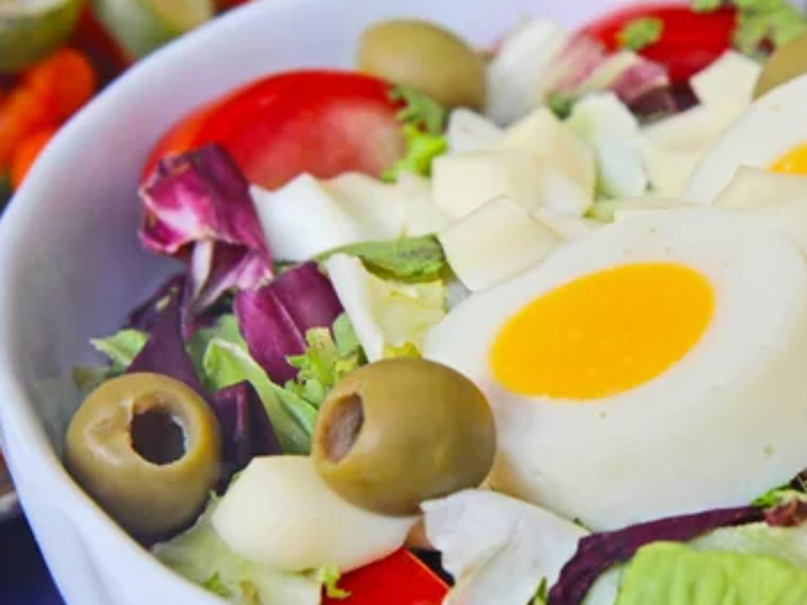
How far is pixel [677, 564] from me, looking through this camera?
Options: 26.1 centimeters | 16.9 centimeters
26.1 centimeters
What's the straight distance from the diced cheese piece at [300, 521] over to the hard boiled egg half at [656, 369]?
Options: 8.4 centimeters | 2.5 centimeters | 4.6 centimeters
4.6 centimeters
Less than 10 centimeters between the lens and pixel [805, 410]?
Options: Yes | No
No
